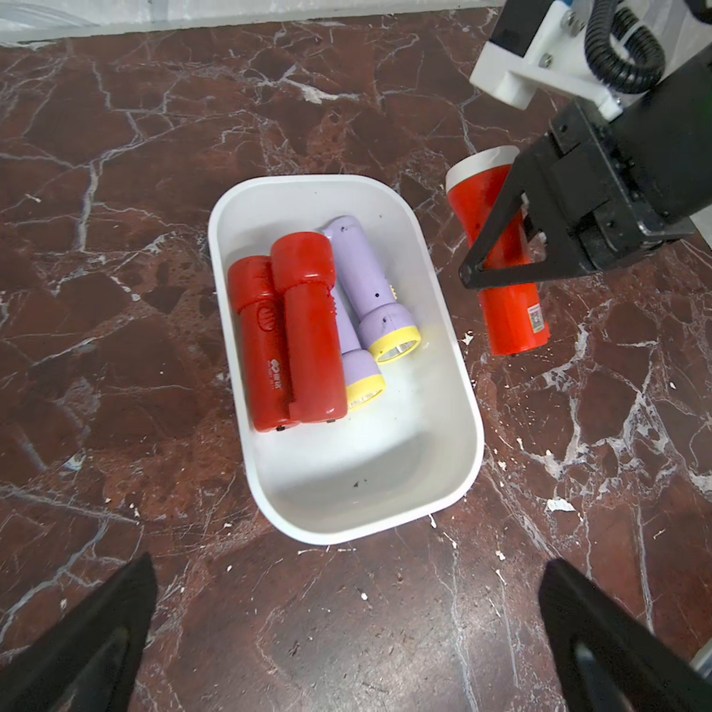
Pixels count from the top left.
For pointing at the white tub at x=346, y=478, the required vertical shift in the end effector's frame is down.
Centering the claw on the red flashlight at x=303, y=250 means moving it 0.030 m left and 0.023 m up.
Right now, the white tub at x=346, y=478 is 0.219 m from the gripper tips.
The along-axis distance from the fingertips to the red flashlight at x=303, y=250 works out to 0.214 m.
